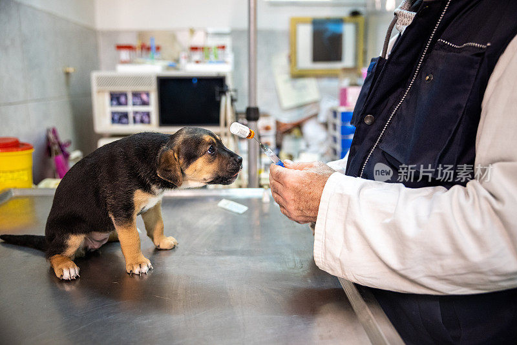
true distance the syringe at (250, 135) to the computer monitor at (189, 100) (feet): 4.6
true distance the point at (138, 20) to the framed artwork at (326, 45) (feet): 3.3
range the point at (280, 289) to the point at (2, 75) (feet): 4.9
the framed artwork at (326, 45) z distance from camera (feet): 10.0
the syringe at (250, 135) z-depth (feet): 3.7
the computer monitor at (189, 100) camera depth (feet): 8.1
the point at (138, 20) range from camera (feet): 10.0
